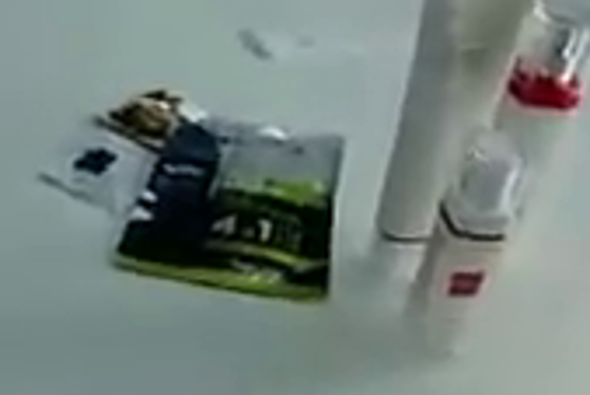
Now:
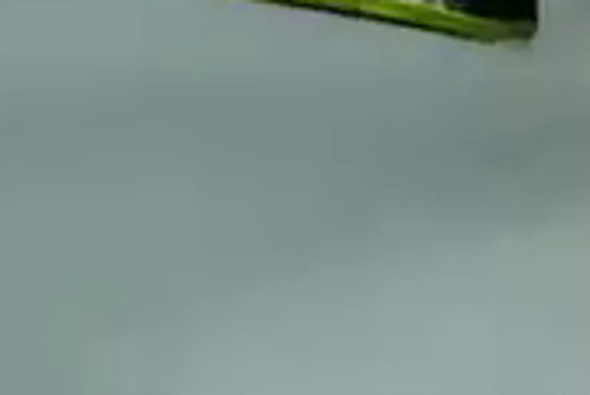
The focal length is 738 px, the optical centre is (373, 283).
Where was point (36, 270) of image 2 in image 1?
out of view
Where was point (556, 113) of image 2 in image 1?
[337, 339]
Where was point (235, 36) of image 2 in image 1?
[160, 301]
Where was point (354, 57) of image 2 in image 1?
[225, 313]
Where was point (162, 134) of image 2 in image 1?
[126, 356]
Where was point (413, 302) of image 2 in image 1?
out of view
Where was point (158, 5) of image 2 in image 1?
[115, 280]
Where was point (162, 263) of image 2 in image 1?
out of view
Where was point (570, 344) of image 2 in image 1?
out of view
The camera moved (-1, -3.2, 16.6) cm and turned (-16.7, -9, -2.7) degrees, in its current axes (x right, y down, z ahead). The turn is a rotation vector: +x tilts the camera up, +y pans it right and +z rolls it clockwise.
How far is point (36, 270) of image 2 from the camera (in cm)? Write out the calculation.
Same point in image 1: out of view, so can't triangulate
Estimated depth ≈ 15.5 cm
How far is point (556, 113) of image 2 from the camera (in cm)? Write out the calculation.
Same point in image 1: (337, 339)
Lens distortion: too large to triangulate
Estimated depth ≈ 19.5 cm
